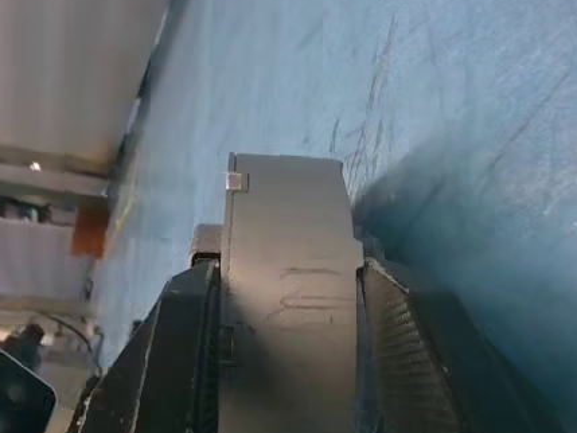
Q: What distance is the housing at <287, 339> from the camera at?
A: ~3.7 inches
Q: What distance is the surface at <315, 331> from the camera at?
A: ~3.7 inches
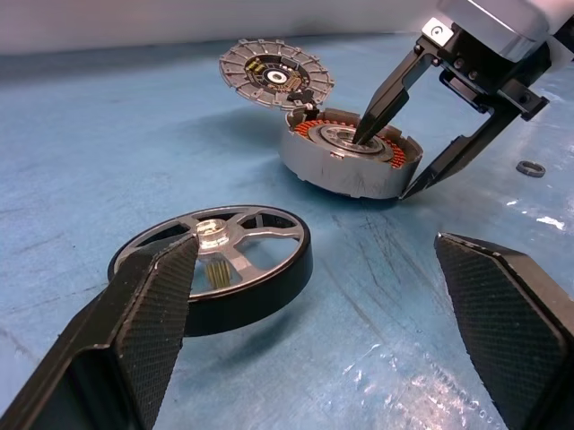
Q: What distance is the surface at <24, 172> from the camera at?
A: ~9.3 inches
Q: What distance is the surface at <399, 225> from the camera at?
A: ~8.5 inches
